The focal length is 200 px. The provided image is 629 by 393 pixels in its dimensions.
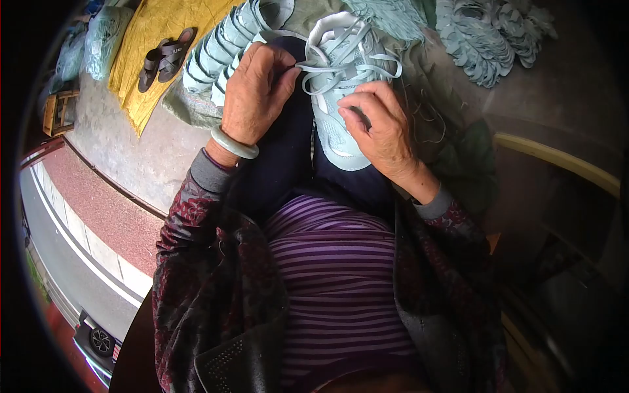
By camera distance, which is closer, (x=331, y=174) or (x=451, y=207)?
(x=451, y=207)

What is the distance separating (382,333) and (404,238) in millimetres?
147

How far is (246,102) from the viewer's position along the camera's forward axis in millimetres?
183

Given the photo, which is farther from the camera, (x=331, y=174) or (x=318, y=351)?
(x=331, y=174)

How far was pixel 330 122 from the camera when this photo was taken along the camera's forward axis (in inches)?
11.29

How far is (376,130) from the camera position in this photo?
0.222 metres

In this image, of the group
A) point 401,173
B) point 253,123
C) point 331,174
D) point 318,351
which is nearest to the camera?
point 318,351

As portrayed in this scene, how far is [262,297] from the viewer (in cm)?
17.4

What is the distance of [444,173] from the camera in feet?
2.552

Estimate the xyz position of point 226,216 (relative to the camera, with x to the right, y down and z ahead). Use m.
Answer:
(-0.179, 0.040, 0.319)

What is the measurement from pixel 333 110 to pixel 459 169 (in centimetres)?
75.5

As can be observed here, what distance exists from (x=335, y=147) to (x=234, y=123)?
15.6cm

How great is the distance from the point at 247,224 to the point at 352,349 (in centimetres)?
23.0

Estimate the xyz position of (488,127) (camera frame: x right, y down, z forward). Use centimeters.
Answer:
(88.7, -37.2, 81.7)

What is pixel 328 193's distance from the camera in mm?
342

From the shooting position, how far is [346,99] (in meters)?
0.225

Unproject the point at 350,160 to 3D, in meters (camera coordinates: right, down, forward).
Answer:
(0.032, -0.052, 0.309)

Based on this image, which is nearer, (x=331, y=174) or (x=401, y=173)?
(x=401, y=173)

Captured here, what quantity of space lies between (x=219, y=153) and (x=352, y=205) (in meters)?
0.223

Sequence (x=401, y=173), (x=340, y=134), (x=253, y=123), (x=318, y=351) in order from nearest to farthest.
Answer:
(x=318, y=351) → (x=253, y=123) → (x=401, y=173) → (x=340, y=134)

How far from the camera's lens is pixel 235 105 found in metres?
0.187

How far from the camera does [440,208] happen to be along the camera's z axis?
0.871 ft

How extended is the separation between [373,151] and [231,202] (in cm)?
24.2
